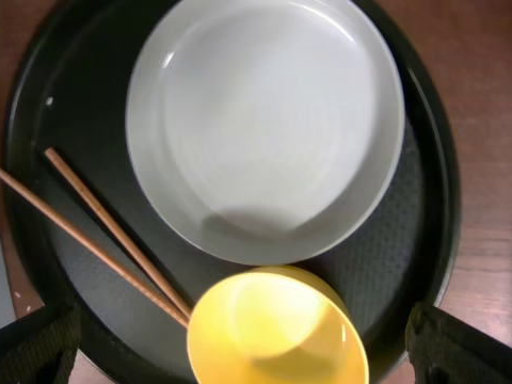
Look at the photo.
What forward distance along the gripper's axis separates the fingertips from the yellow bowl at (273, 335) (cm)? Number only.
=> 12.6
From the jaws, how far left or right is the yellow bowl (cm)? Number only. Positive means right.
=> 2.4
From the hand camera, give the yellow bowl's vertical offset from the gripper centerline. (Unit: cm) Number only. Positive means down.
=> 14.2
